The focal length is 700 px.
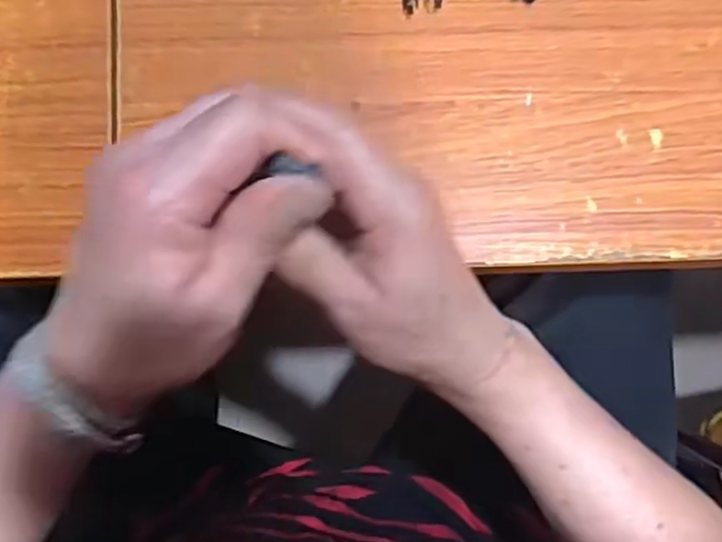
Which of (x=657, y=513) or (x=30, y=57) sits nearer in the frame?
(x=657, y=513)

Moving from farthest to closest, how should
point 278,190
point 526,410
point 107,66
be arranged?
point 107,66 → point 526,410 → point 278,190

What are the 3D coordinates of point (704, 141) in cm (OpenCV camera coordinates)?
(17.6, -6.5, 37.1)

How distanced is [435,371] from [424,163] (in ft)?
0.411

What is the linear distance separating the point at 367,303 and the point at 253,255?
2.19 inches

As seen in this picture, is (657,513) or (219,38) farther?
(219,38)

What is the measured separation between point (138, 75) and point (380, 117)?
0.127 meters

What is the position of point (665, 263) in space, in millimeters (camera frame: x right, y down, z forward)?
(155, -3, 365)

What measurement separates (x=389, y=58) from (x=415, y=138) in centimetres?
4.5

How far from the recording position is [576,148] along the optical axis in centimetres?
37.1

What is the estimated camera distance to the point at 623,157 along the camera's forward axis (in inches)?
14.59

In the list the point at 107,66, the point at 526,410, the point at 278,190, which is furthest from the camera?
the point at 107,66

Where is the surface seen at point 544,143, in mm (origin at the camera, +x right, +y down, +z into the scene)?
(94, -64, 370)

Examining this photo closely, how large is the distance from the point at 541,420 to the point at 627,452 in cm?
4.5

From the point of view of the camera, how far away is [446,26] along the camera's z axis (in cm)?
37.8

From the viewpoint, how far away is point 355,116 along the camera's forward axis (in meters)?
0.367

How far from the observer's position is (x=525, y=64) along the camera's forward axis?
37.6 centimetres

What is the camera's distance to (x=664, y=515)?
298 mm

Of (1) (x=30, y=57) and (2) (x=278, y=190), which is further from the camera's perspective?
(1) (x=30, y=57)

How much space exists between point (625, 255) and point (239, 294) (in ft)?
0.711

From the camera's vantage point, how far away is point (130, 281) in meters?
0.227

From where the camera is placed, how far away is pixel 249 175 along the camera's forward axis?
0.766 feet

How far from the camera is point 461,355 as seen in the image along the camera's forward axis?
28.4 cm
